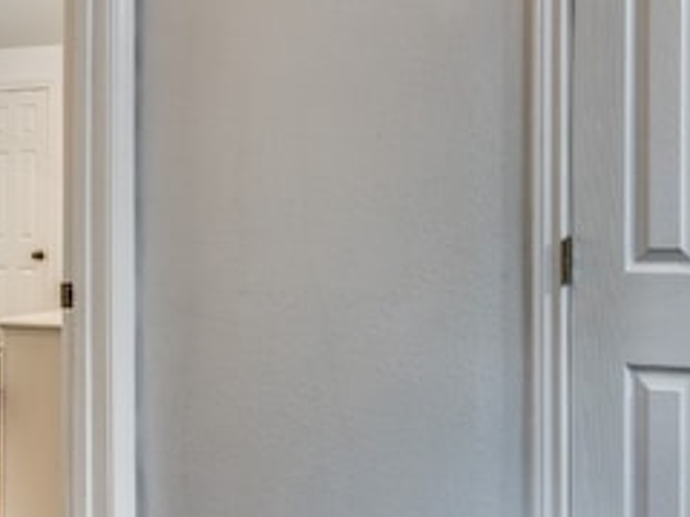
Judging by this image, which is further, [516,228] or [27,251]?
[27,251]

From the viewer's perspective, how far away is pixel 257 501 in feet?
6.06

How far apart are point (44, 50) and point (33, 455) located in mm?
3713

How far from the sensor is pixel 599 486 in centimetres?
150

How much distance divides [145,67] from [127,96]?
0.08m

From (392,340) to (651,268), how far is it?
549 millimetres

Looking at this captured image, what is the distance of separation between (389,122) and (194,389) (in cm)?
75

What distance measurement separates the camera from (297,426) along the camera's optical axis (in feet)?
5.89

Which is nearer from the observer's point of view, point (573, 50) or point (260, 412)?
point (573, 50)

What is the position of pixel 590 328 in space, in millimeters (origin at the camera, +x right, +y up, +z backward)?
(475, -134, -1495)

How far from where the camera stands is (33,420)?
2.27m

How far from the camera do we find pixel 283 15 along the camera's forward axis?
1775 mm

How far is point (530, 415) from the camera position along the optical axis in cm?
155

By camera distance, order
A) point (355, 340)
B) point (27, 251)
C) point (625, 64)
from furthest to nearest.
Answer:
point (27, 251) → point (355, 340) → point (625, 64)

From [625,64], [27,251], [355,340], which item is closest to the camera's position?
[625,64]

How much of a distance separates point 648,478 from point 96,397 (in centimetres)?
119

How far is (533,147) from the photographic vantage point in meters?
1.52

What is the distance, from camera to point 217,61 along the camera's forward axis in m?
1.85

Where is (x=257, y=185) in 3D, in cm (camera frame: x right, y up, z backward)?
(-18, 16, -182)

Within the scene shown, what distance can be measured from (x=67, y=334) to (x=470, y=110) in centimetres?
103

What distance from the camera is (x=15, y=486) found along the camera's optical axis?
2317 millimetres

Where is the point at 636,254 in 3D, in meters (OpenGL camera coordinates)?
(0.55, 0.01, -1.46)

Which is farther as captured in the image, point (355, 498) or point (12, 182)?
point (12, 182)
